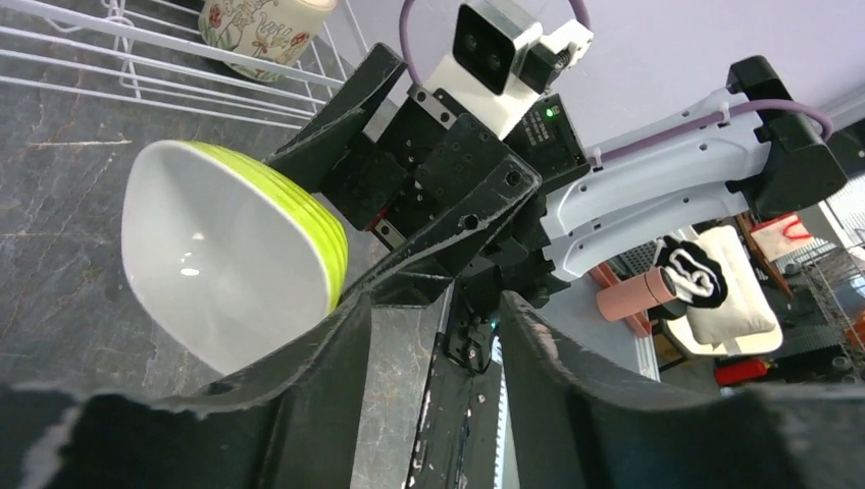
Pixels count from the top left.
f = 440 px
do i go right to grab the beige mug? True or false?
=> False.
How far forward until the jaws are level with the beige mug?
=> 0.361 metres from the fingertips.
